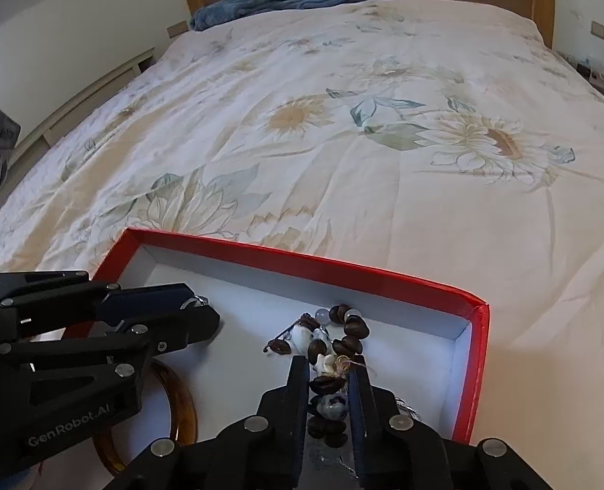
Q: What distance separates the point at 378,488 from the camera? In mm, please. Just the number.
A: 57
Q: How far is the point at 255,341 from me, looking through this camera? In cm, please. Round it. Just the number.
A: 14
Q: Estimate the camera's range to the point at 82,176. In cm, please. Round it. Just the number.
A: 33
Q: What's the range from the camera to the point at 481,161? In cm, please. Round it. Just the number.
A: 20
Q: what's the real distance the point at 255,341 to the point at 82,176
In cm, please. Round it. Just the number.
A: 36
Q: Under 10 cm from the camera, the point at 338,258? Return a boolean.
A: false
